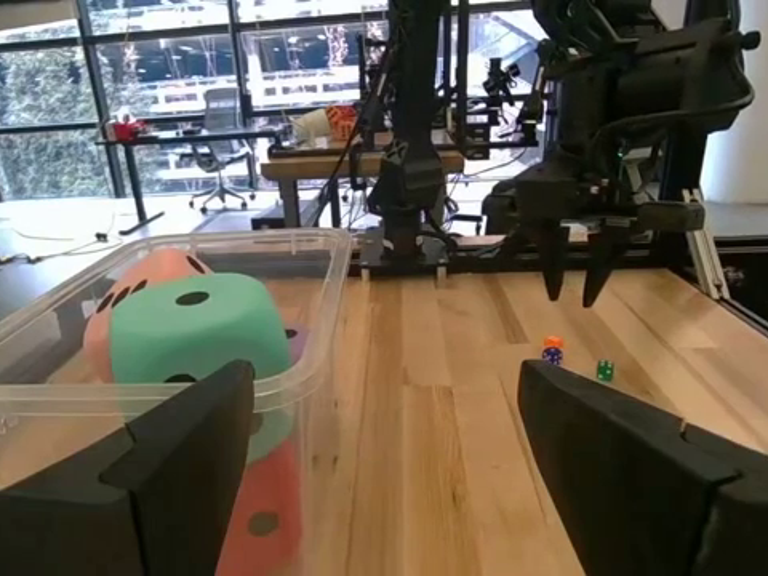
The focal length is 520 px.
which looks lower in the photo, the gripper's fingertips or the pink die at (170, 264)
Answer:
The gripper's fingertips
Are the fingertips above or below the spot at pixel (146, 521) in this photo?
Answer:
Above
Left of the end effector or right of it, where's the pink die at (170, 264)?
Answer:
Left
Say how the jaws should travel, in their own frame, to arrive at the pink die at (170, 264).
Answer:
11.9 cm to the left; 3.7 cm down; 20.8 cm forward
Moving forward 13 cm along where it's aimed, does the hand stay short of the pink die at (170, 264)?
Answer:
Yes
